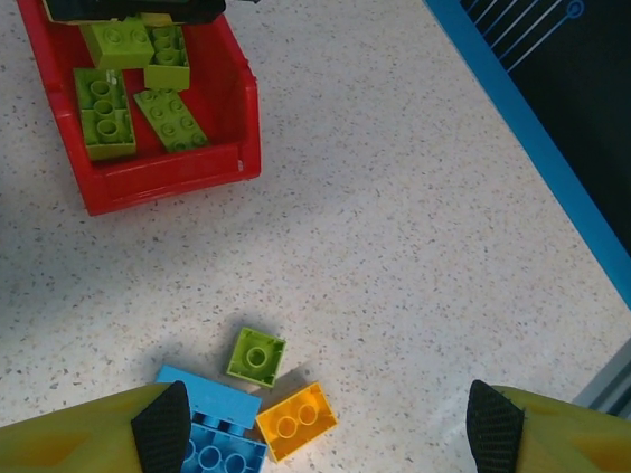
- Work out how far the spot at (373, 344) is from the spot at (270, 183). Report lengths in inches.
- 6.0 inches
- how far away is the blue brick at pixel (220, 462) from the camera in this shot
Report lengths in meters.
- 0.258 meters
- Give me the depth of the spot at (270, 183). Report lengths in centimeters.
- 35.8 centimeters
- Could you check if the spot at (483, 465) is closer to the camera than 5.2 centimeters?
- no
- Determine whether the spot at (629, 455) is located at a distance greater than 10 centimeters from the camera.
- no
